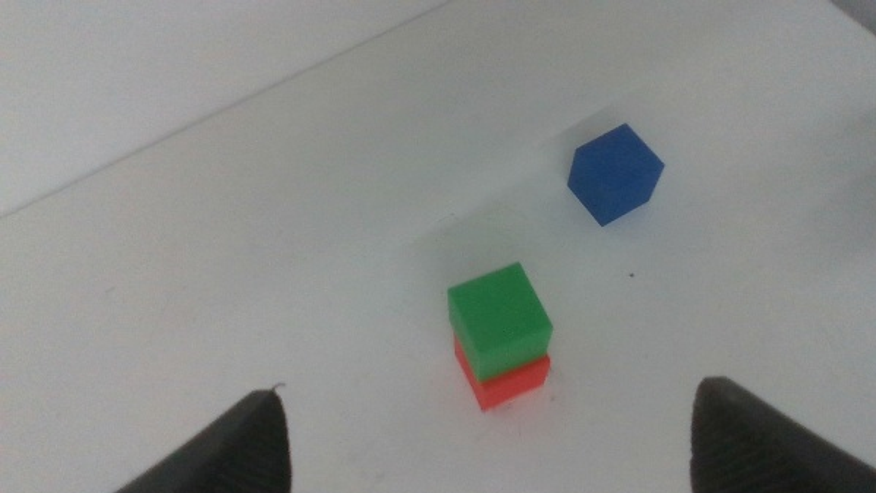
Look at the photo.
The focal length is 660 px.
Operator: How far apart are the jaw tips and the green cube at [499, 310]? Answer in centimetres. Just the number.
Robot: 27.4
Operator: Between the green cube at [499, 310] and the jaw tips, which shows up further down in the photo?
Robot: the jaw tips
